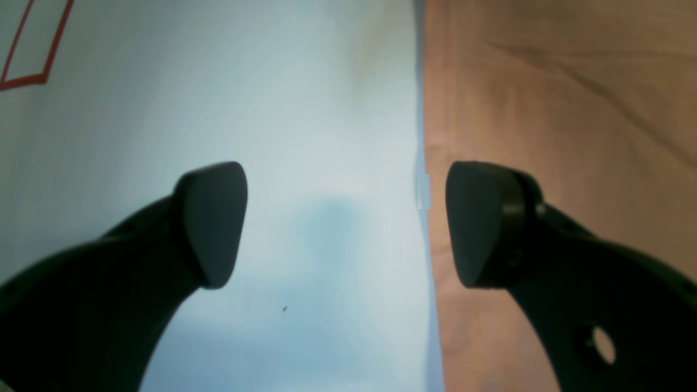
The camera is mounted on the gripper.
For the point at x=29, y=139 and the point at x=220, y=304, whose distance to the camera is larger?
Answer:
the point at x=29, y=139
For the point at x=592, y=157 and the point at x=310, y=63, whose distance to the camera is larger?
Answer:
the point at x=310, y=63
For the point at x=283, y=226 and the point at x=523, y=194, whose distance to the camera is larger?
Answer:
the point at x=283, y=226
